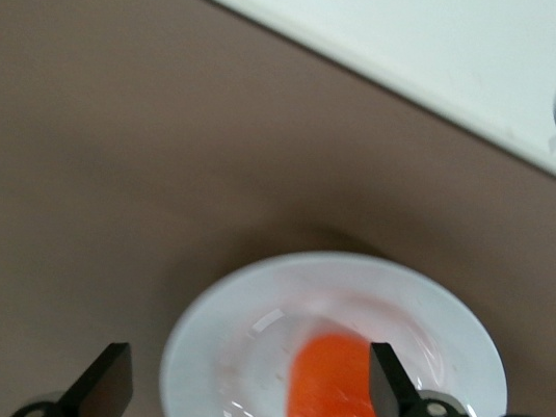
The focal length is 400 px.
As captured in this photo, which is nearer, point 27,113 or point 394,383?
point 394,383

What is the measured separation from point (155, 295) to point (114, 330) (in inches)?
1.87

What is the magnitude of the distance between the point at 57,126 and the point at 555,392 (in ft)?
1.268

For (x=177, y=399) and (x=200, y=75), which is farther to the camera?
(x=177, y=399)

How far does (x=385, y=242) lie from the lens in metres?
0.261

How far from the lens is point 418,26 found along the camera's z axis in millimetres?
216

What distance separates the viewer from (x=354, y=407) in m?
0.253

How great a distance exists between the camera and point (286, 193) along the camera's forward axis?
25.7 cm

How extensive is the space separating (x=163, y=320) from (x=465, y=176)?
0.230 meters

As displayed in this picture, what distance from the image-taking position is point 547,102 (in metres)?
0.221

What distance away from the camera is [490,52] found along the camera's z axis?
215mm

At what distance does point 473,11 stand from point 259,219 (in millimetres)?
170

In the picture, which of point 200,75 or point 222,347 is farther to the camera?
point 222,347

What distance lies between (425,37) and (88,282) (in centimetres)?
27.4

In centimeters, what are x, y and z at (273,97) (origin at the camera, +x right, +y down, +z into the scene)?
(-0.2, -6.6, 23.8)

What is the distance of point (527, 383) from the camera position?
0.288 metres

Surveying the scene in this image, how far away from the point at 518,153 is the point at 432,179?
4.9 cm

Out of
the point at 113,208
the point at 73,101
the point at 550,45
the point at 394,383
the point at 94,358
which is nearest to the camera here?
the point at 394,383

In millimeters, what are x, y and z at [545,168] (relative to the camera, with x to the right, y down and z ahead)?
(157, -23, 235)

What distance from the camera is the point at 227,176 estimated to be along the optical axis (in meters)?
0.257

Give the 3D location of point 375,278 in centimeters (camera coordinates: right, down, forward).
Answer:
(5.9, 4.2, 24.3)

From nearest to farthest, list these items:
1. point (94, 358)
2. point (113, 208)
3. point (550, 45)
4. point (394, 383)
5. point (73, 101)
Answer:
point (394, 383) < point (550, 45) < point (73, 101) < point (113, 208) < point (94, 358)

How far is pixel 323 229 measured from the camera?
0.262 metres
